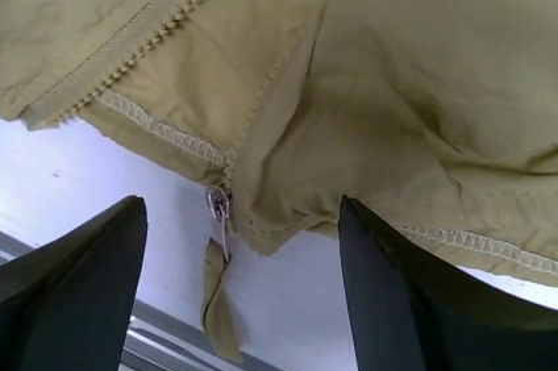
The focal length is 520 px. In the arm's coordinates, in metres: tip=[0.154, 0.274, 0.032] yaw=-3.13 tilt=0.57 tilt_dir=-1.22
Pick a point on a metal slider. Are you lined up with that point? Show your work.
Metal slider: at (221, 204)
Going straight down, the gripper lands at: (250, 196)
Gap right in the image: about -0.010 m
Gap up in the image: about -0.006 m
Image right, in the arm's axes = (cos(yaw), sin(yaw)) = (cos(-3.13), sin(-3.13)) = (-1.000, -0.012)
Image up, in the arm's axes = (-sin(yaw), cos(yaw)) = (0.012, -1.000)
Move = gap right * image right + gap up * image up = -0.010 * (-1.000, -0.012) + (-0.006) * (0.012, -1.000) = (0.010, 0.006) m
Goal = tip + move = (0.154, 0.274) + (0.010, 0.006) = (0.164, 0.280) m
Distance to move = sqrt(0.010^2 + 0.006^2) = 0.012 m
Lined up (within 0.02 m)? 0.012 < 0.02, so yes
